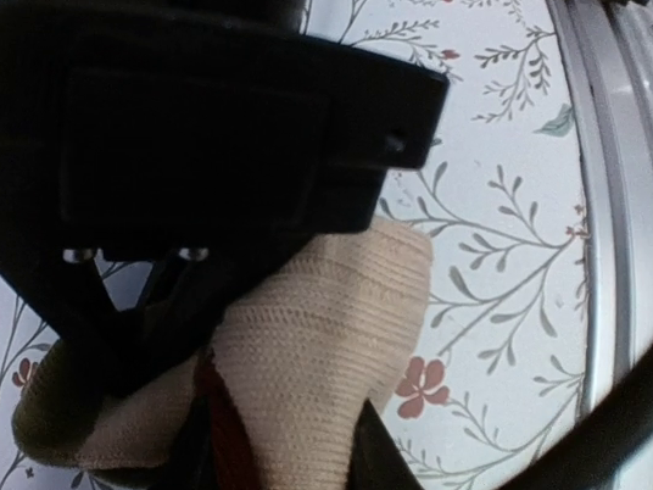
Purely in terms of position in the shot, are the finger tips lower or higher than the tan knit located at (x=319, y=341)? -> lower
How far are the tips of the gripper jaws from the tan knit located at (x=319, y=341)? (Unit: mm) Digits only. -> 32
